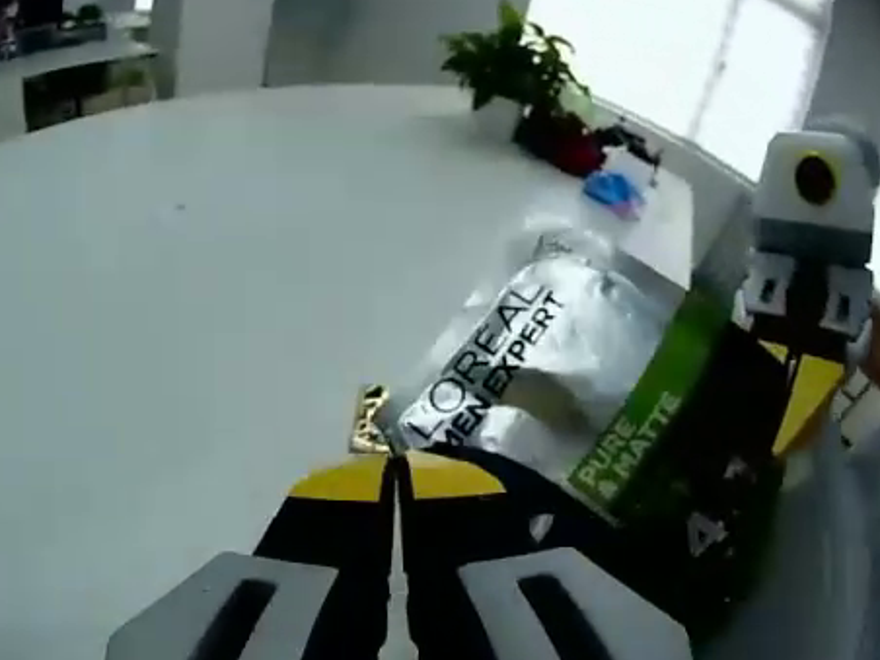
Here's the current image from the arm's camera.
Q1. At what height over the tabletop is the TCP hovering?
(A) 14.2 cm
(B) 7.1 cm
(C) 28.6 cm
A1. A

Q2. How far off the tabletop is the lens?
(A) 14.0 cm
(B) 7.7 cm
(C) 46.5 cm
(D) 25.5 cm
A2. D

